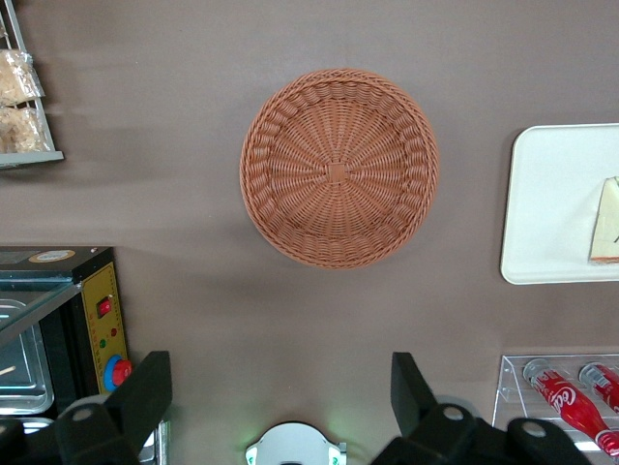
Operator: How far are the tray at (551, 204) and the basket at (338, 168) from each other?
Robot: Estimated: 364 millimetres.
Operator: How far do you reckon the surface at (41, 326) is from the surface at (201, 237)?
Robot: I'd say 259 millimetres.
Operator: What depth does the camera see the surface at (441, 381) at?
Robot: The camera is 712 millimetres from the surface at (441, 381).
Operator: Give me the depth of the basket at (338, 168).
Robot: Roughly 591 millimetres from the viewpoint.
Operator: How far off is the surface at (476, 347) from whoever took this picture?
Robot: About 693 millimetres.
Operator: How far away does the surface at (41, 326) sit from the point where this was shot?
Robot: Somewhere near 536 millimetres.
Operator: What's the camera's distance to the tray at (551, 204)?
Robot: Around 621 millimetres.
